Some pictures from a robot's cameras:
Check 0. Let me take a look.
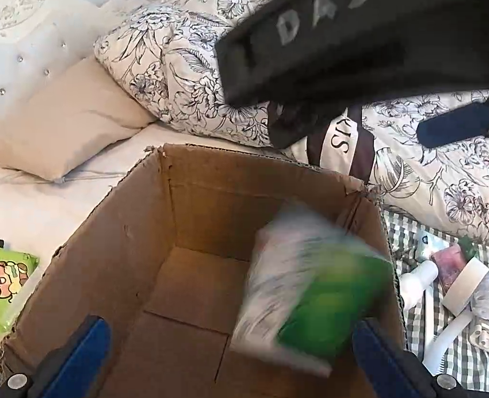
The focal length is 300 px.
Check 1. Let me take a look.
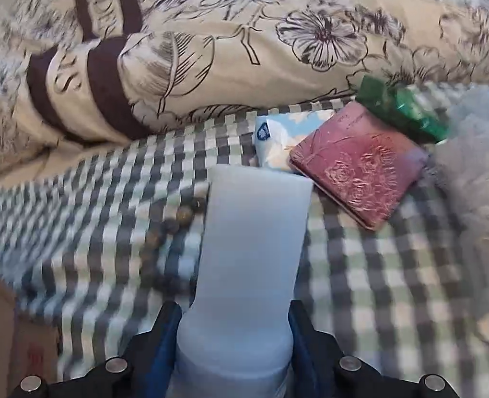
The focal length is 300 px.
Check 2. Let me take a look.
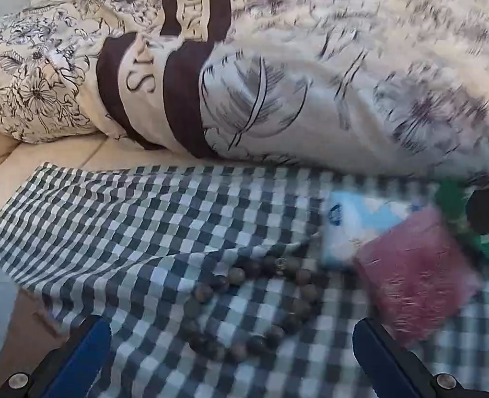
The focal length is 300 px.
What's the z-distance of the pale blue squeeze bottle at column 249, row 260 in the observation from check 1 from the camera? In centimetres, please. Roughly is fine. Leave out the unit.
9
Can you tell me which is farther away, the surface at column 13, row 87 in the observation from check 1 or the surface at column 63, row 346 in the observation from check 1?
surface at column 13, row 87 in the observation from check 1
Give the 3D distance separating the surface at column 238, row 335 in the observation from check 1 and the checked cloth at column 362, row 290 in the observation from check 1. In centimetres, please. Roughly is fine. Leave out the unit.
7
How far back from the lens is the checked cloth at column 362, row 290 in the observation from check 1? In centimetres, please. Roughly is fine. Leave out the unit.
12
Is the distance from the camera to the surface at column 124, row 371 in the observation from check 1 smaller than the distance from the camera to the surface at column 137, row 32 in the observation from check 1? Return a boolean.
True
